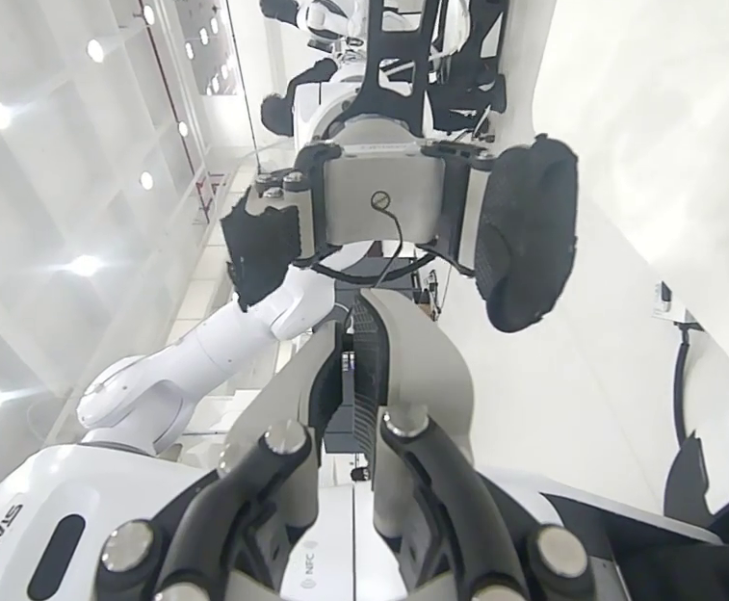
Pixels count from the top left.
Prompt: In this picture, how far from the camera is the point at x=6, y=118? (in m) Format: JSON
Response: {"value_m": 4.391}

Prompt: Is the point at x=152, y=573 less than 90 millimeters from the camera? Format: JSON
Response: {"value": true}

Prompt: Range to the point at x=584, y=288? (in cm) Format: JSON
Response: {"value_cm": 176.8}

